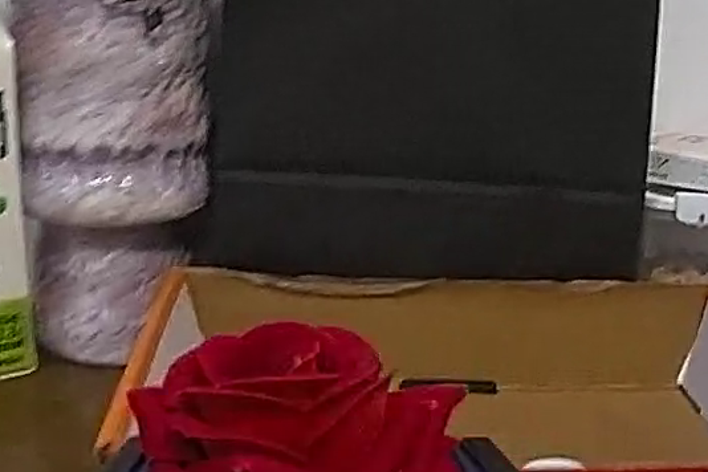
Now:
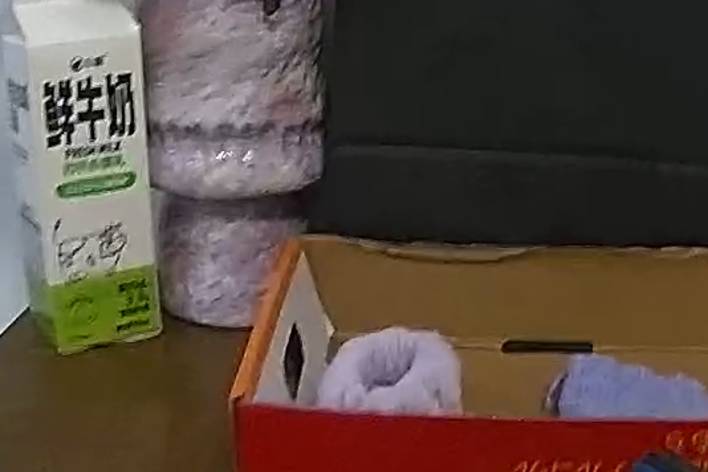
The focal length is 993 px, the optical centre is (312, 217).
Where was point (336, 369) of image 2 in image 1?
hidden
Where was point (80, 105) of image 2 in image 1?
out of view
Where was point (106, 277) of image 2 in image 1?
out of view
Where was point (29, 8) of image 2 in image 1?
out of view
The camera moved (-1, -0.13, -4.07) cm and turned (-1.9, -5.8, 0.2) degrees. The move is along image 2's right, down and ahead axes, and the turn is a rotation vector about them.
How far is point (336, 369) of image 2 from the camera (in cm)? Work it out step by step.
Match in image 1: hidden, so can't triangulate
Depth: about 47.9 cm
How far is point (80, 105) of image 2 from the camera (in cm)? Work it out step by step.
Match in image 1: out of view, so can't triangulate
Depth: about 58.3 cm
